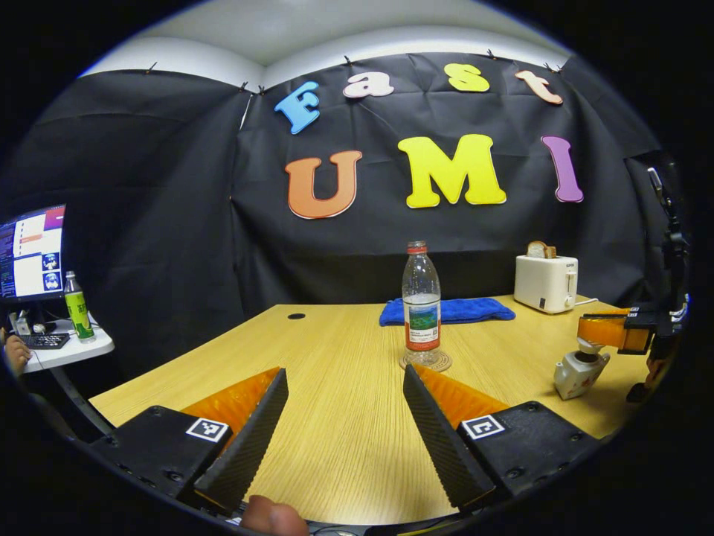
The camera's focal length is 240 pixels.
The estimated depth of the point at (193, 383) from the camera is 25.3 cm.
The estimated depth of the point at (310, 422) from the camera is 20.1 cm.
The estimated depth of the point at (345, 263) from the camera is 71.3 cm.
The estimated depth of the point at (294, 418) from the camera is 20.6 cm.
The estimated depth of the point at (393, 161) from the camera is 67.1 cm.
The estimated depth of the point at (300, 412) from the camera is 21.8 cm.
